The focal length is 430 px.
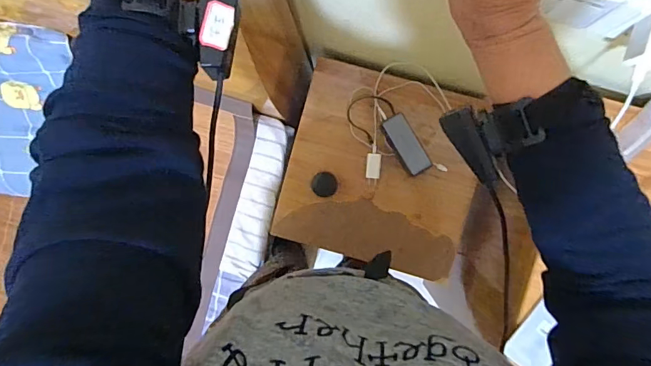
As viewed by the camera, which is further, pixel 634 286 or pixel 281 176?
pixel 281 176

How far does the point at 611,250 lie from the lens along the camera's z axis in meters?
0.314

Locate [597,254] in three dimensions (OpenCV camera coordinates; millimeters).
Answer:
(201, 53, 319)

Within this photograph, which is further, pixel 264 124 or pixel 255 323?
pixel 264 124

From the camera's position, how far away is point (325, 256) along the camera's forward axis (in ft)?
4.589

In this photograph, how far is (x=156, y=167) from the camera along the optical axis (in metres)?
0.289

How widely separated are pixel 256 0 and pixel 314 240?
0.512 meters

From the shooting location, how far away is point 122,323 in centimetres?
24.2

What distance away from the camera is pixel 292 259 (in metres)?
0.934

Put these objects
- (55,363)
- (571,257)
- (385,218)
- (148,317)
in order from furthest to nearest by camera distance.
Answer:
(385,218), (571,257), (148,317), (55,363)

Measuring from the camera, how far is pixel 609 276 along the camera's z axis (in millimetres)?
311

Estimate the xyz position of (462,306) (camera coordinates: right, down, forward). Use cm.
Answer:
(38.7, 35.0, 121.9)

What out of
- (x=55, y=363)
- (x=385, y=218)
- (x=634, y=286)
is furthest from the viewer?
(x=385, y=218)

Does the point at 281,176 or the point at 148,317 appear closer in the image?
the point at 148,317

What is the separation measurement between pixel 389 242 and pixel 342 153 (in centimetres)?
21.3

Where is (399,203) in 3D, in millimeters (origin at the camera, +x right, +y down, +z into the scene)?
(153, 42, 894)

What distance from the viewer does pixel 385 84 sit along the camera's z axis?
88.7 centimetres

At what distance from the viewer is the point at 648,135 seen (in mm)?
629

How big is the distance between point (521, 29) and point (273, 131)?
0.681 metres

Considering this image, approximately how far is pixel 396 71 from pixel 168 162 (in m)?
0.664

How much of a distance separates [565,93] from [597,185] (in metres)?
0.073

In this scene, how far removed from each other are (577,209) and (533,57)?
0.120 metres

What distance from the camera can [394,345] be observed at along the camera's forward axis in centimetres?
34.1
